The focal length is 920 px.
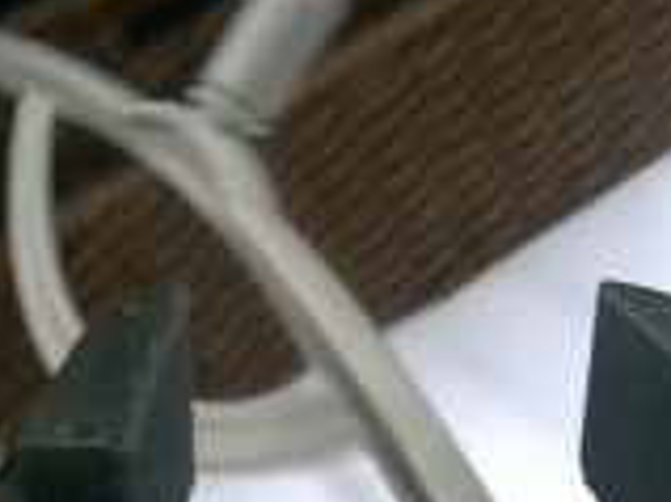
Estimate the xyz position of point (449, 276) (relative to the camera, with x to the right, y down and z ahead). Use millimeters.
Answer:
(48, 11, 395)

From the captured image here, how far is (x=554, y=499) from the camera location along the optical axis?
30.6cm

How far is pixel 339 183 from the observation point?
1.170 feet

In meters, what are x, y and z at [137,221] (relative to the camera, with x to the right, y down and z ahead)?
(-0.071, -0.010, 0.329)

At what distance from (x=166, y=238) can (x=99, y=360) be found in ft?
0.834

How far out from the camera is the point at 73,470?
7.1 cm

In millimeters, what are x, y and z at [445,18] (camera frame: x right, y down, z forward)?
(40, -85, 347)

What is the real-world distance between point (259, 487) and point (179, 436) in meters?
0.271

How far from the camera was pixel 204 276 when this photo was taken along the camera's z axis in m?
0.349

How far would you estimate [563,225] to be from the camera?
1.335 ft

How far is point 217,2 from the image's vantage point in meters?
0.559

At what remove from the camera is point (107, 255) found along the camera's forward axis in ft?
1.082

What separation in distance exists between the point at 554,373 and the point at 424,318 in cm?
6.7

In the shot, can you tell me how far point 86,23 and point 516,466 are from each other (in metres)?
0.355

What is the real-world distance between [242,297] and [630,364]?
0.274 meters

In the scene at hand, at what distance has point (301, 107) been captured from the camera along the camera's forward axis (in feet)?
1.107

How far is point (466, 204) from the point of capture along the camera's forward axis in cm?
38.3

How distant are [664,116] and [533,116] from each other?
0.069 meters
